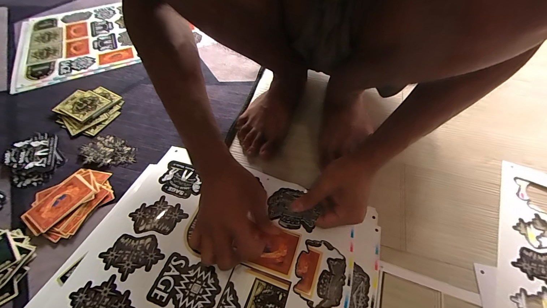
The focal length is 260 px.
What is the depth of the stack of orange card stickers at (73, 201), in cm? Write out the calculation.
Edges: (34, 236), (106, 171)
True size ≈ 14.6 cm
Apparent size = √((106 - 34)² + (236 - 171)²) = 97 px
Distance from the camera = focal length × true size / apparent size = 260 × 14.6 / 97 = 39.1 cm
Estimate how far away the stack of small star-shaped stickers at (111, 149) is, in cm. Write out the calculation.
Edges: (78, 154), (137, 150)
True size ≈ 10.4 cm
Apparent size = √((137 - 78)² + (154 - 150)²) = 59 px
Distance from the camera = focal length × true size / apparent size = 260 × 10.4 / 59 = 45.8 cm
